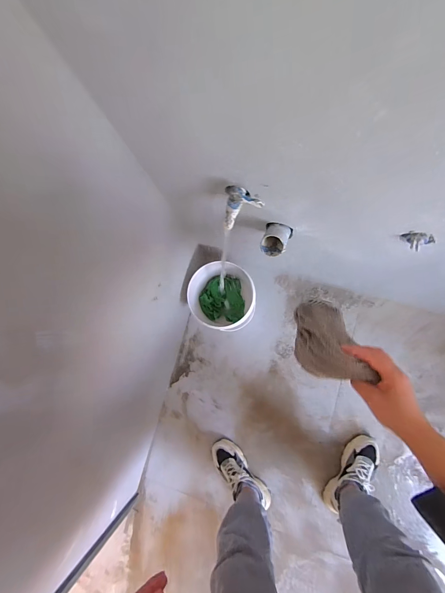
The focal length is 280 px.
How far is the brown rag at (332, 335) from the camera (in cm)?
47.7
